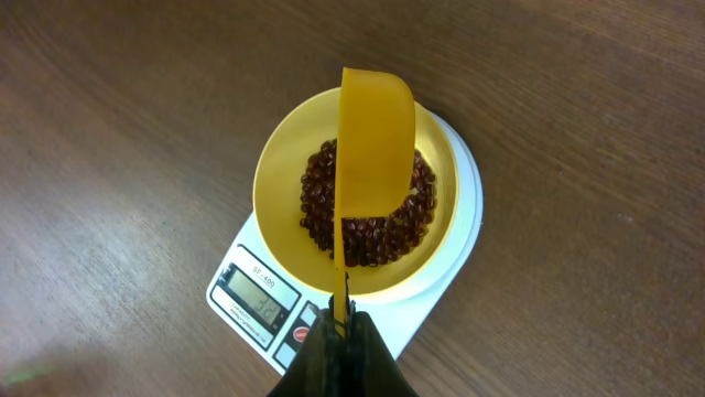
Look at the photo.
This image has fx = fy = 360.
In this image, the depth of the point at (661, 224) is roughly 22.7cm.
A straight line from the point at (432, 282) to the bowl located at (279, 193) would be 11.5cm long.
Comparing how far the point at (581, 56) and the point at (457, 199) are from the camera, the nearer is the point at (457, 199).
The bowl located at (279, 193) sits 23.5cm from the camera.
The point at (447, 378) appears at a camera distance of 24.9cm.
The distance of the point at (661, 224) from the point at (619, 266) is about 3.7cm.
As far as I can tell, the point at (432, 282) is 22.9cm from the camera.
The depth of the point at (655, 90) is 23.8cm.
